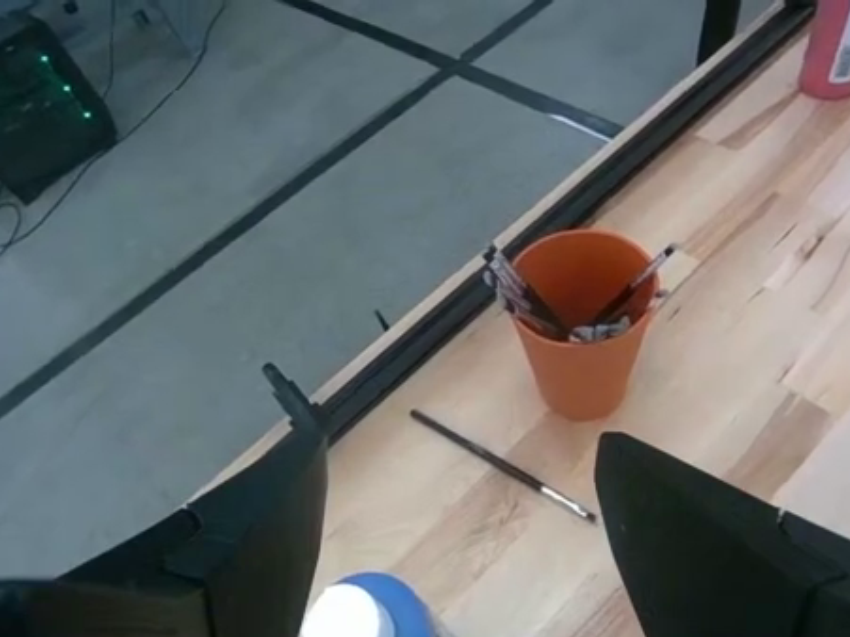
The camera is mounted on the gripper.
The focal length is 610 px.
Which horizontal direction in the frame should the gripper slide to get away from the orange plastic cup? Left
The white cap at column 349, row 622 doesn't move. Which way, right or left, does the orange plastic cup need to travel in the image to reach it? Left
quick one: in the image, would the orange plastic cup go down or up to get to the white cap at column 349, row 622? Down
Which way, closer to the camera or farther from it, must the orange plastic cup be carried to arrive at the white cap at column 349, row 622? Closer
